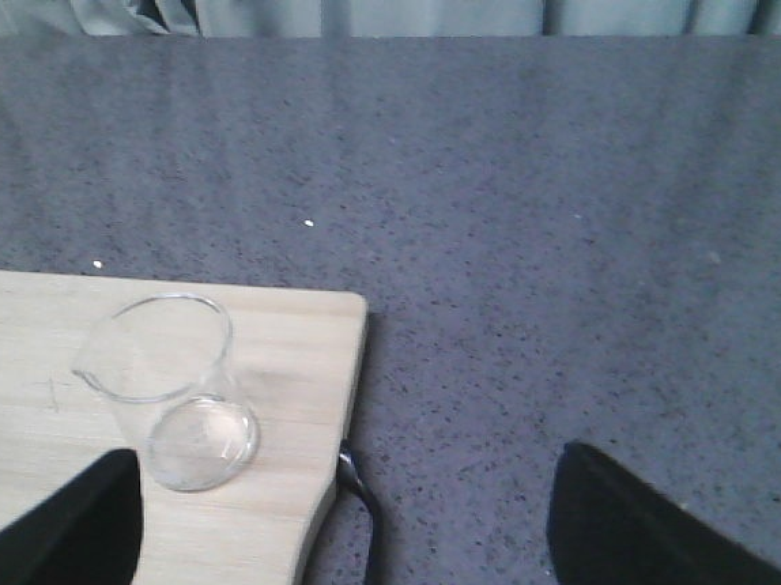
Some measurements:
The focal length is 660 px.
Please say whether the wooden cutting board at pixel [11, 425] lies to the right of the robot's hand.
1. No
2. Yes
1
In the direction the gripper is pointing, how far off is the wooden cutting board at pixel [11, 425]?
1. 77 millimetres
2. 145 millimetres
2
